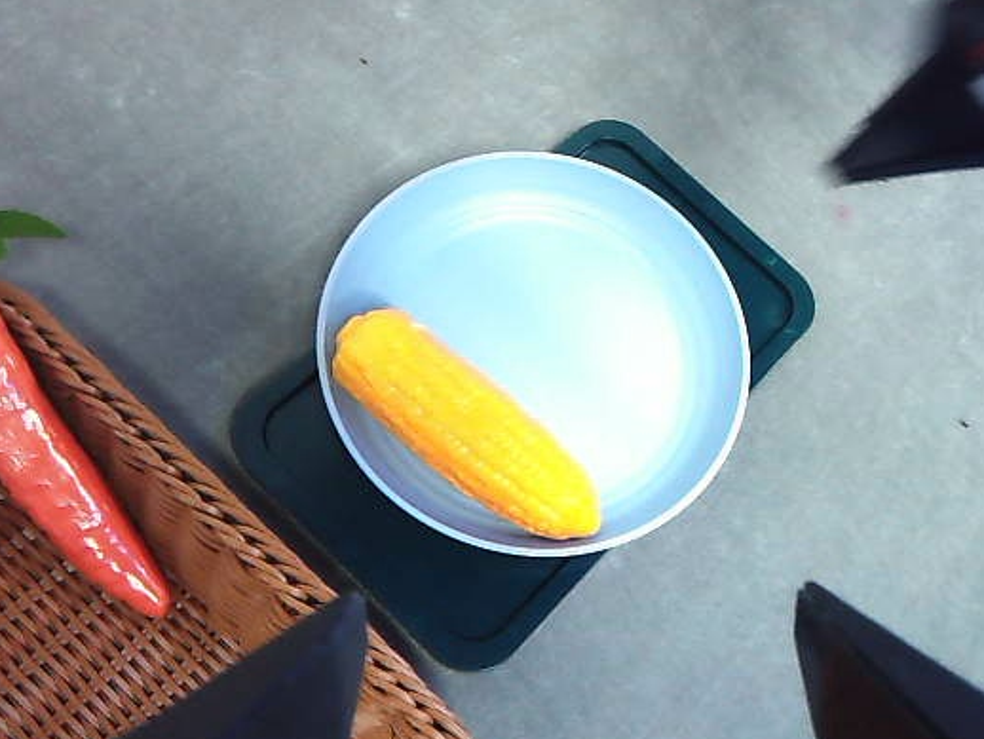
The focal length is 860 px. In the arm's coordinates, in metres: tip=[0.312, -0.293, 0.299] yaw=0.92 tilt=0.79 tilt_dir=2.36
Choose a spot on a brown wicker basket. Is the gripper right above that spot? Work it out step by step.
Brown wicker basket: at (65, 669)
Going straight down, the gripper lands at: (508, 731)
Error right in the image ≈ -0.174 m
Error up in the image ≈ 0.022 m
Image right, in the arm's axes = (cos(yaw), sin(yaw)) = (cos(0.92), sin(0.92)) = (0.606, 0.796)
Image up, in the arm's axes = (-sin(yaw), cos(yaw)) = (-0.796, 0.606)
Move = error right × image right + error up × image up = -0.174 × (0.606, 0.796) + 0.022 × (-0.796, 0.606) = (-0.123, -0.125) m
New position = tip + move = (0.312, -0.293) + (-0.123, -0.125) = (0.189, -0.418) m
Length of the move = √((-0.123)² + (-0.125)²) = 0.175 m
Lined up (within 0.02 m)? 0.175 ≥ 0.02, so no
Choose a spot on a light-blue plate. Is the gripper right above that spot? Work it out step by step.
Light-blue plate: at (555, 270)
Going straight down, the gripper lands at: (508, 731)
Error right in the image ≈ 0.017 m
Error up in the image ≈ 0.220 m
Image right, in the arm's axes = (cos(yaw), sin(yaw)) = (cos(0.92), sin(0.92)) = (0.606, 0.796)
Image up, in the arm's axes = (-sin(yaw), cos(yaw)) = (-0.796, 0.606)
Move = error right × image right + error up × image up = 0.017 × (0.606, 0.796) + 0.220 × (-0.796, 0.606) = (-0.165, 0.147) m
New position = tip + move = (0.312, -0.293) + (-0.165, 0.147) = (0.147, -0.146) m
Length of the move = √((-0.165)² + 0.147²) = 0.221 m
Lined up (within 0.02 m)? 0.221 ≥ 0.02, so no
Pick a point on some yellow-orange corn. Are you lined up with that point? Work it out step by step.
Yellow-orange corn: at (458, 420)
Going straight down, the gripper lands at: (508, 731)
Error right in the image ≈ -0.027 m
Error up in the image ≈ 0.119 m
Image right, in the arm's axes = (cos(yaw), sin(yaw)) = (cos(0.92), sin(0.92)) = (0.606, 0.796)
Image up, in the arm's axes = (-sin(yaw), cos(yaw)) = (-0.796, 0.606)
Move = error right × image right + error up × image up = -0.027 × (0.606, 0.796) + 0.119 × (-0.796, 0.606) = (-0.111, 0.051) m
New position = tip + move = (0.312, -0.293) + (-0.111, 0.051) = (0.201, -0.242) m
Length of the move = √((-0.111)² + 0.051²) = 0.122 m
Lined up (within 0.02 m)? 0.122 ≥ 0.02, so no
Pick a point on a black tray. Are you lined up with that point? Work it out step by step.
Black tray: at (470, 603)
Going straight down, the gripper lands at: (508, 731)
Error right in the image ≈ -0.019 m
Error up in the image ≈ 0.052 m
Image right, in the arm's axes = (cos(yaw), sin(yaw)) = (cos(0.92), sin(0.92)) = (0.606, 0.796)
Image up, in the arm's axes = (-sin(yaw), cos(yaw)) = (-0.796, 0.606)
Move = error right × image right + error up × image up = -0.019 × (0.606, 0.796) + 0.052 × (-0.796, 0.606) = (-0.053, 0.016) m
New position = tip + move = (0.312, -0.293) + (-0.053, 0.016) = (0.259, -0.277) m
Length of the move = √((-0.053)² + 0.016²) = 0.055 m
Lined up (within 0.02 m)? 0.055 ≥ 0.02, so no
